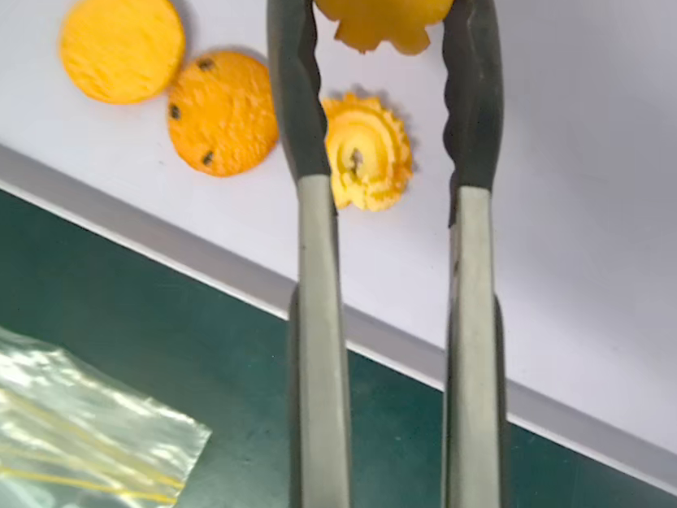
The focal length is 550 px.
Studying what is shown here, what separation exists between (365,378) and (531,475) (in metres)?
0.072

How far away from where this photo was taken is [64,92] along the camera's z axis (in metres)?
0.209

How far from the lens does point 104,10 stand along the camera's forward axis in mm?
203

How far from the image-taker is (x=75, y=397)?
204mm

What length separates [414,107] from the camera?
0.668 ft

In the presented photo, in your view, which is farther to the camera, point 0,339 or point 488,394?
point 0,339

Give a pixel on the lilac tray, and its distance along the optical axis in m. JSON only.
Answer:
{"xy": [609, 331], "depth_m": 0.199}

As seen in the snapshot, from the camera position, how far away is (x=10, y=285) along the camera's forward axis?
21.0 cm

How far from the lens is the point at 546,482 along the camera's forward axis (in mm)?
201

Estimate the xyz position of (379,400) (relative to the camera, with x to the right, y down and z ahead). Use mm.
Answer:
(17, 51, 204)

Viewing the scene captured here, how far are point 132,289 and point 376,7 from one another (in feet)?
0.439

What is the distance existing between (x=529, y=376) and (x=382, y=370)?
55 millimetres

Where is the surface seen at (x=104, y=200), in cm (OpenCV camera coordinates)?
(-8.2, -1.8, 20.7)

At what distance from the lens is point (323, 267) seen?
8.9 centimetres

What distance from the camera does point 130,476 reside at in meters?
0.202

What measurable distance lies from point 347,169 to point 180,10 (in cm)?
8.2

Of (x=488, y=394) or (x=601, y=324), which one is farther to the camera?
(x=601, y=324)
